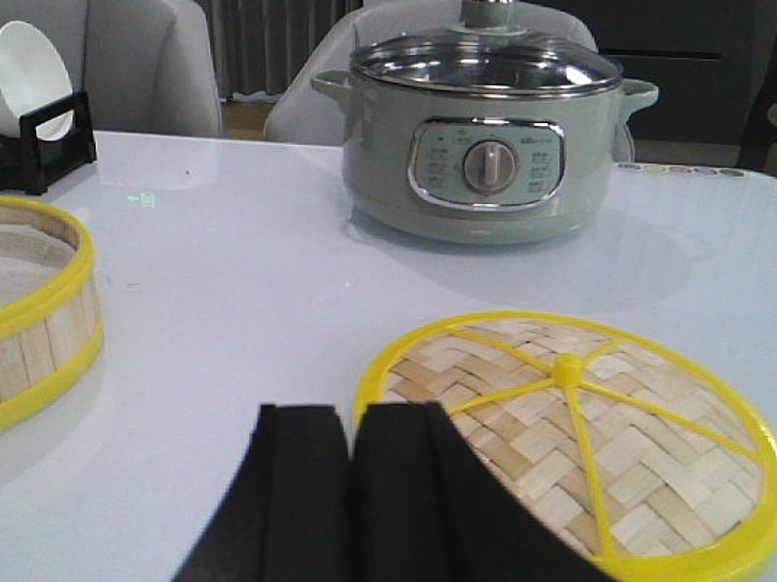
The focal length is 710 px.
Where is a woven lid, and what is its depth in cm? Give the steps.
Location: (619, 440)
Opposite edges: (426, 327), (776, 546)
Apparent size = √((776 - 426)² + (546 - 327)²) = 413 px
Physical size ≈ 21.5 cm
Distance = focal length · physical size / apparent size = 710 · 21.5 / 413 = 37.0 cm
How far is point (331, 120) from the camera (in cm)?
99.2
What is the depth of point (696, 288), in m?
0.567
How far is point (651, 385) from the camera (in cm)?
38.8
